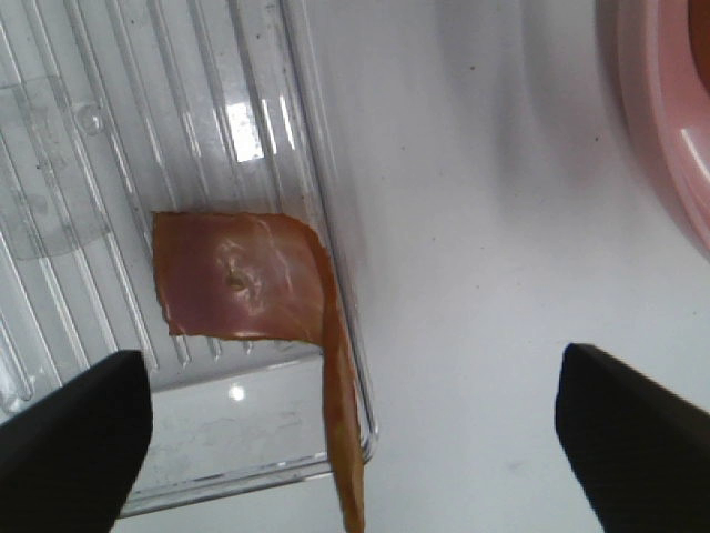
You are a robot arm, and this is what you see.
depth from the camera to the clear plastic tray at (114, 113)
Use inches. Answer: approx. 6.5 inches
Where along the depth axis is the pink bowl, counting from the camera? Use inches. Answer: approx. 6.6 inches
